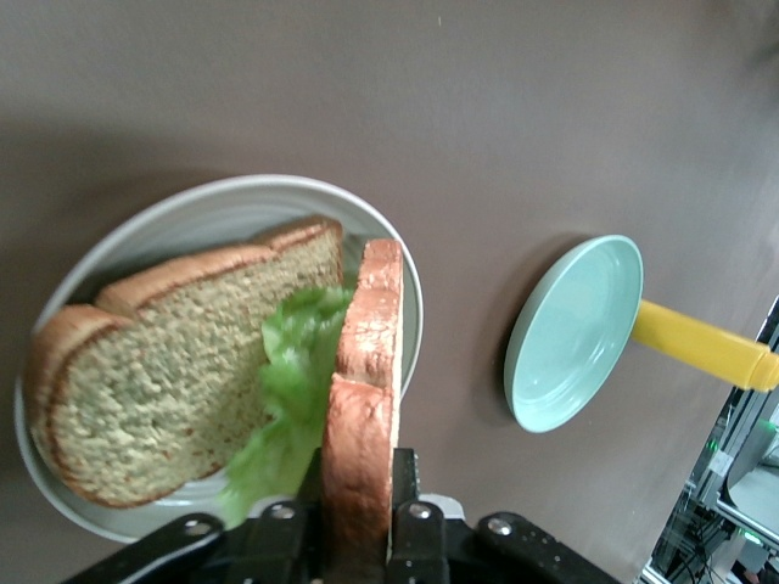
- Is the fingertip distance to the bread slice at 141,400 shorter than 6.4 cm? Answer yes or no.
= No
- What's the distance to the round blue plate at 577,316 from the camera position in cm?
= 46.0
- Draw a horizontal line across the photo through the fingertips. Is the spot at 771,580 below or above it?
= Below
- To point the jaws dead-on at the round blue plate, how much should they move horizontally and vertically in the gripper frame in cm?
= right by 18.9 / up by 1.7
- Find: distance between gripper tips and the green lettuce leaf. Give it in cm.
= 7.6
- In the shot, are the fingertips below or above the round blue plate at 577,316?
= Below
